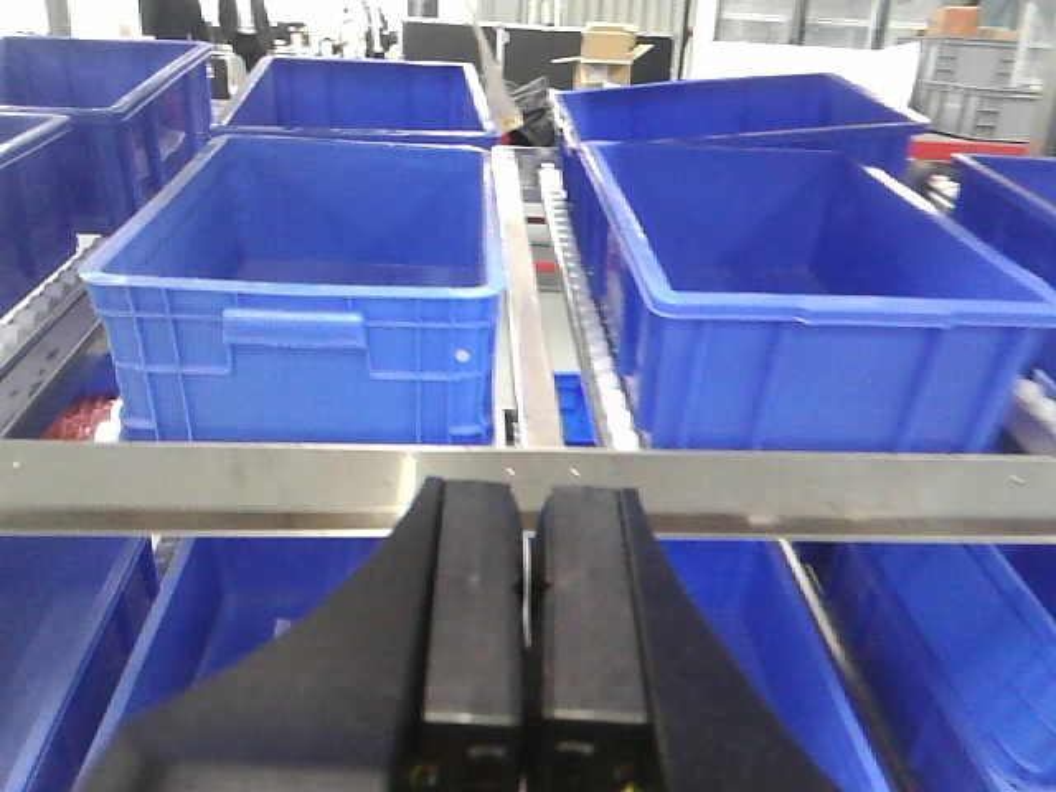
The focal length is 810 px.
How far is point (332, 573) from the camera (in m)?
1.162
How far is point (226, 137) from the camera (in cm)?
93.2
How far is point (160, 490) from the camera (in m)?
0.673
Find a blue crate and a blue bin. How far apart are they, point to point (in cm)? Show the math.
Blue crate: pixel (306, 287), depth ≈ 60.5 cm
Blue bin: pixel (794, 306), depth ≈ 63.1 cm
Offset across the image ≈ 37.0 cm
Depth offset = 63.1 − 60.5 = 2.6 cm
Total distance = √(offset across the image² + depth offset²) = √(37.0² + 2.6²) = 37.1 cm
